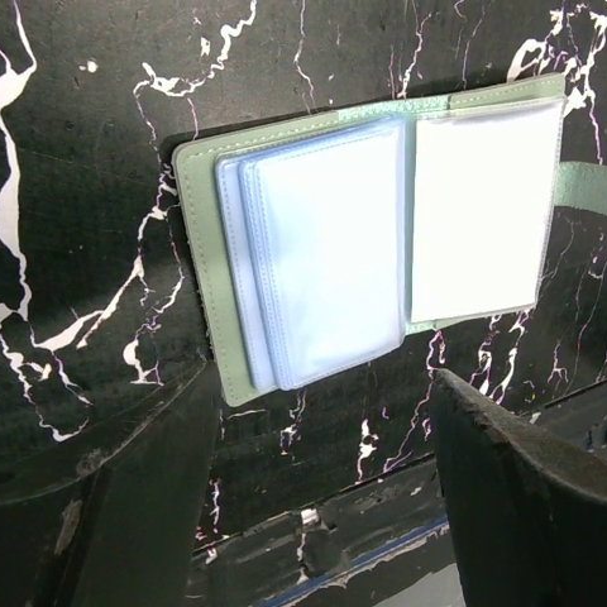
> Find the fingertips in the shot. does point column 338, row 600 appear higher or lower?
Lower
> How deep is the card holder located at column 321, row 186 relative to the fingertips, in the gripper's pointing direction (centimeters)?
Around 6.8 cm
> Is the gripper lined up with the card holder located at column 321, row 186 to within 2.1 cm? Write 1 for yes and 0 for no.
1
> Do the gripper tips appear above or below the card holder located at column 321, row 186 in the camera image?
Below
